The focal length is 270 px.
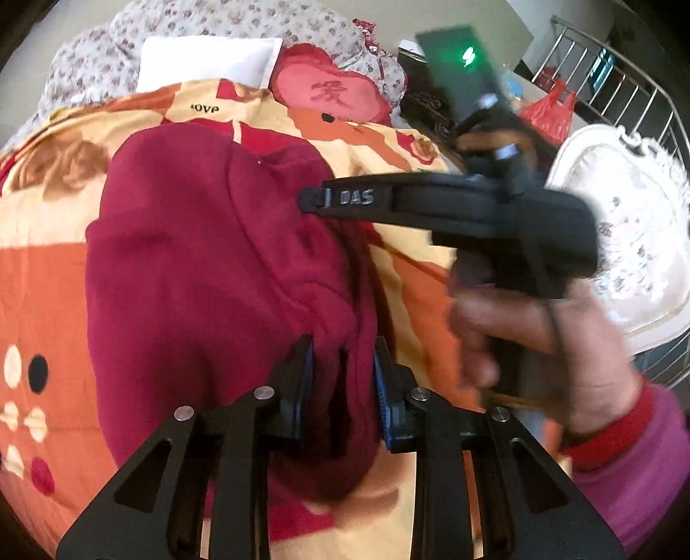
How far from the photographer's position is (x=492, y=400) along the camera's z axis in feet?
0.362

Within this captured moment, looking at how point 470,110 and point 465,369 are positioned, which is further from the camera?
point 465,369

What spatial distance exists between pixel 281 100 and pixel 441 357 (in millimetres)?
757

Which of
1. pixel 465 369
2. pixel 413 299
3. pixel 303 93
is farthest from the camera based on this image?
pixel 303 93

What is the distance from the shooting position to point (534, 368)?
0.296 ft

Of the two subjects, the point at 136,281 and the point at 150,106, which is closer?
the point at 136,281

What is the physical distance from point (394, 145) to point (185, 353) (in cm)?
64.9

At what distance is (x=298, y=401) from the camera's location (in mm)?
76

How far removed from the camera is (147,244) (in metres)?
0.105

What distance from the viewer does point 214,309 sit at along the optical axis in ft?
0.363

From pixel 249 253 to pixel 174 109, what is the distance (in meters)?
0.380

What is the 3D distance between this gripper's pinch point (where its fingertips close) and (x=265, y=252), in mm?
66

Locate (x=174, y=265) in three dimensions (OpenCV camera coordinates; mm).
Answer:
(-80, -8, 109)

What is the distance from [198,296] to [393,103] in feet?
3.583

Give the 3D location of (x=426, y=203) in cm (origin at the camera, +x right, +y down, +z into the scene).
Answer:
(2.7, -2.5, 8.0)

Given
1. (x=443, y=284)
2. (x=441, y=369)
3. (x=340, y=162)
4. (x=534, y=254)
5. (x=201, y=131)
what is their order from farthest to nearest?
1. (x=340, y=162)
2. (x=443, y=284)
3. (x=441, y=369)
4. (x=201, y=131)
5. (x=534, y=254)

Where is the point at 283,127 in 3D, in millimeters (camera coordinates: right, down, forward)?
(-101, -274, 404)

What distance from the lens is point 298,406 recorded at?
2.94 inches

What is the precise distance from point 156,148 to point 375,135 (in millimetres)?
519

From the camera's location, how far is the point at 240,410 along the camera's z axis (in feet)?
0.222

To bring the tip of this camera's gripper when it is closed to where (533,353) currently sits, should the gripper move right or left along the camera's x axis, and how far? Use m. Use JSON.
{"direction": "right", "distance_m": 0.083}

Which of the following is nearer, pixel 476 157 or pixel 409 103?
pixel 476 157

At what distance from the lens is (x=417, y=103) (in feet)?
3.232

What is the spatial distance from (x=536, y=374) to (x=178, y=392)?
15.4 cm

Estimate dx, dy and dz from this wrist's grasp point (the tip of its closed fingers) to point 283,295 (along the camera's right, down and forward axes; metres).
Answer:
(-0.030, -0.028, 0.006)

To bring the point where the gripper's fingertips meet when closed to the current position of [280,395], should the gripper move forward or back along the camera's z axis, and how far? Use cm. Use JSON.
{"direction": "back", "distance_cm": 5.3}

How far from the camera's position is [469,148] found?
0.079 metres
